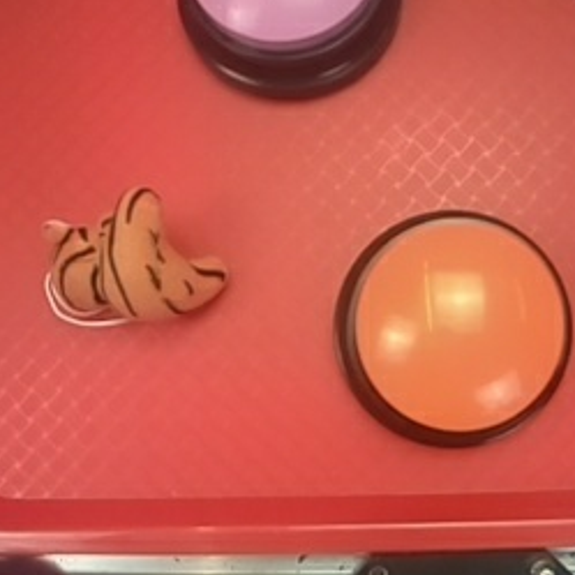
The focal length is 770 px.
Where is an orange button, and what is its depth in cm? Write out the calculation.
Position in the image: (456, 329)
Opposite edges: (348, 379), (557, 275)
Span in pixels = √((557 - 348)² + (379 - 275)²) = 233 px
Actual span ≈ 8.2 cm
Distance = focal length · actual span / span in pixels = 770 · 8.2 / 233 = 27.1 cm
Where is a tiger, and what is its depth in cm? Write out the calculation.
Position in the image: (137, 262)
Opposite edges: (110, 215), (150, 321)
Span in pixels = √((150 - 110)² + (321 - 215)²) = 113 px
Actual span ≈ 3.8 cm
Distance = focal length · actual span / span in pixels = 770 · 3.8 / 113 = 25.9 cm
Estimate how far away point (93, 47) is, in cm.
30.0
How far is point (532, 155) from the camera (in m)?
0.30
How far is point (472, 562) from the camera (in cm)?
27.9
